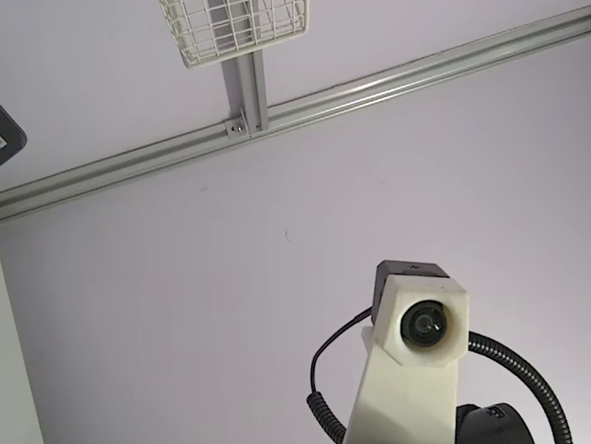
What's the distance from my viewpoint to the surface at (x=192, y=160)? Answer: ~32.8 inches
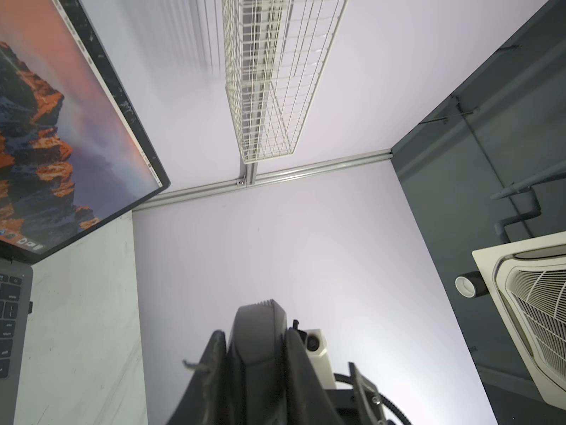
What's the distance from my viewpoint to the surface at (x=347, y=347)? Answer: ~29.2 inches
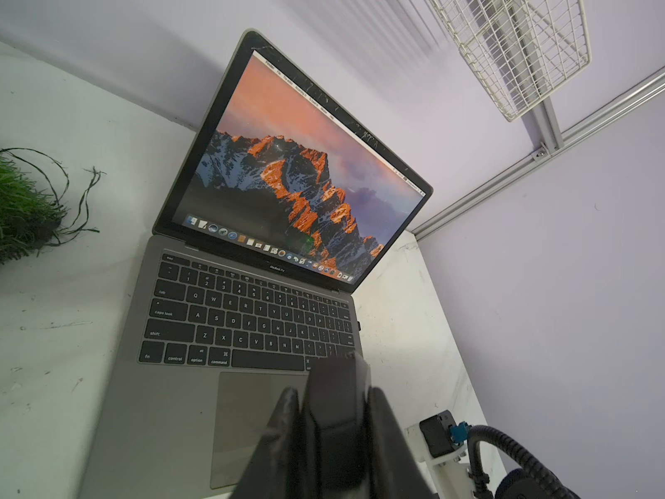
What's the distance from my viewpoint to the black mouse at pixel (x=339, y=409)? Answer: ~3.0 inches
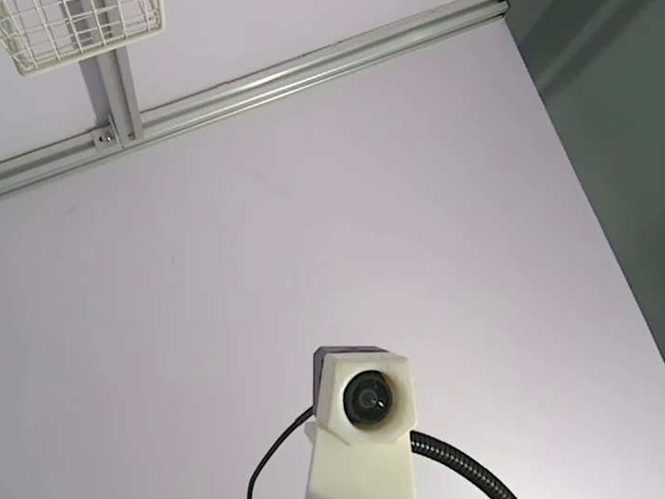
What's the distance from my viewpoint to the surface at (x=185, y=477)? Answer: ~28.2 inches
